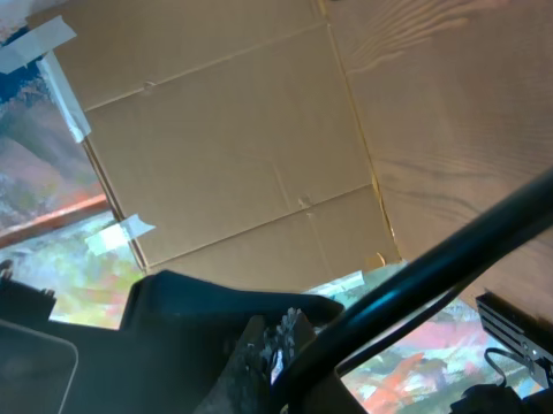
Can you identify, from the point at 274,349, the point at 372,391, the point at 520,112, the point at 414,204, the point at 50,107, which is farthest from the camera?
the point at 372,391

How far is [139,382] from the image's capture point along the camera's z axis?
0.14 meters

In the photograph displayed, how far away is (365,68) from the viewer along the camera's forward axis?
715 mm

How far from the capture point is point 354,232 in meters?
0.93

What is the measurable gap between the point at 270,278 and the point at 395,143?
0.44 metres

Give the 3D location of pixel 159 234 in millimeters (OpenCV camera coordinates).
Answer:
(-276, 64, 877)

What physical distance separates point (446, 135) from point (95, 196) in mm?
734

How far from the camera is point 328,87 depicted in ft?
2.78

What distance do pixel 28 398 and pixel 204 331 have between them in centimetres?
6.4

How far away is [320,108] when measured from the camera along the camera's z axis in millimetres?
853

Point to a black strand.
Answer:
(480, 235)

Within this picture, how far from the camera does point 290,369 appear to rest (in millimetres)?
66

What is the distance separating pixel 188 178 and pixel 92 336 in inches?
28.81

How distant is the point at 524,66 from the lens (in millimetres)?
353

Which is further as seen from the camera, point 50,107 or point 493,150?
point 50,107

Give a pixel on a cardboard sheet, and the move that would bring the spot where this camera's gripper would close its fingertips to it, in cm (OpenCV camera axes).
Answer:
[237, 137], offset (-8.6, -19.3, 75.2)

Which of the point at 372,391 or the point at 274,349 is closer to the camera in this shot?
the point at 274,349

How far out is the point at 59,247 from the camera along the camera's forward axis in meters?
0.87

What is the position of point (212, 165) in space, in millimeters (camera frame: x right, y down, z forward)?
(-147, -96, 854)
